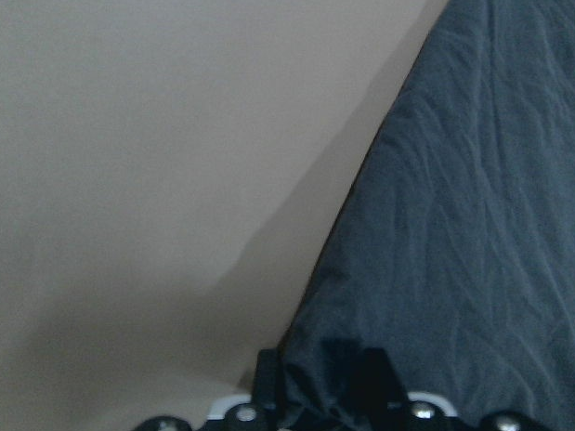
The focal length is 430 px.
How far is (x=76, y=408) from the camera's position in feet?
0.489

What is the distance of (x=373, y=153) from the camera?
0.210 m

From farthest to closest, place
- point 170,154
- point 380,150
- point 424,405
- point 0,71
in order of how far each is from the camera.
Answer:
point 380,150
point 170,154
point 0,71
point 424,405

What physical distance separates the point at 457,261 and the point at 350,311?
6.7cm

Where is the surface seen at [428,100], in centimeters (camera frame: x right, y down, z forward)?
(7.3, -5.9, 22.2)

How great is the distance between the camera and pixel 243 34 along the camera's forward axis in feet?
0.598

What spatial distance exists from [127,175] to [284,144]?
0.222ft

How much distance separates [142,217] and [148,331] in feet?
0.138

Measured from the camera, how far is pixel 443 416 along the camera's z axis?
0.342ft

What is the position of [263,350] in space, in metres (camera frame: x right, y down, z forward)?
(-0.008, 0.045, 0.144)

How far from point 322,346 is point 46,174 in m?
0.115

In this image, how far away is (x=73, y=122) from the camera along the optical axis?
150 mm

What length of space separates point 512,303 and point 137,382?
18.0 centimetres

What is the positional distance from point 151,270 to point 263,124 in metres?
0.076

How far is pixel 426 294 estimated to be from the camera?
0.202 metres

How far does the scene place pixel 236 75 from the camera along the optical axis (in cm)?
18.0

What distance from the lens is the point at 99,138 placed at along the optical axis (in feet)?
0.506

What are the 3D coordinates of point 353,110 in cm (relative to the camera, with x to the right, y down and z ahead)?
(3.2, -5.2, 21.2)

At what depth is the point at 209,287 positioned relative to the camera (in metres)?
0.172

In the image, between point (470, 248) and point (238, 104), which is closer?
point (238, 104)

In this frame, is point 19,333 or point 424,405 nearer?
point 424,405

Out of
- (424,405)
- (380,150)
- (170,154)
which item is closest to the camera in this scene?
(424,405)
